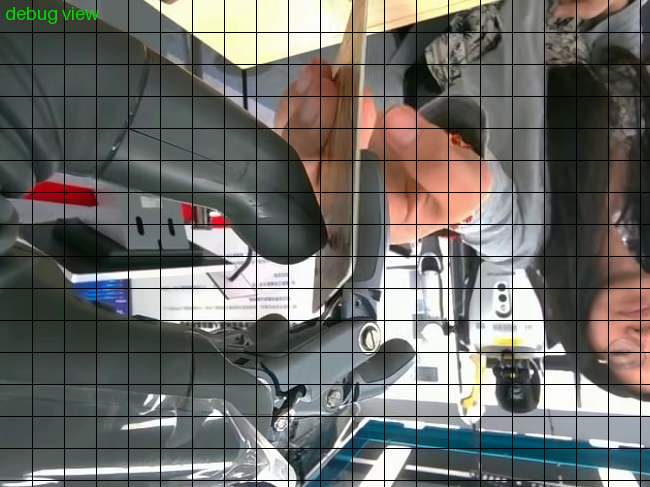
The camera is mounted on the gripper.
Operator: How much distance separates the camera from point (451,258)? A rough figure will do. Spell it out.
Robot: one hundred eighty-six centimetres
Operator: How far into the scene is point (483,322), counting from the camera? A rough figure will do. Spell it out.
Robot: one hundred seventy-six centimetres
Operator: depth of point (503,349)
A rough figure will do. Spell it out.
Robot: one hundred seventy-two centimetres
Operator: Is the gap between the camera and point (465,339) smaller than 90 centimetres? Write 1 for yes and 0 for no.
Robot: 0
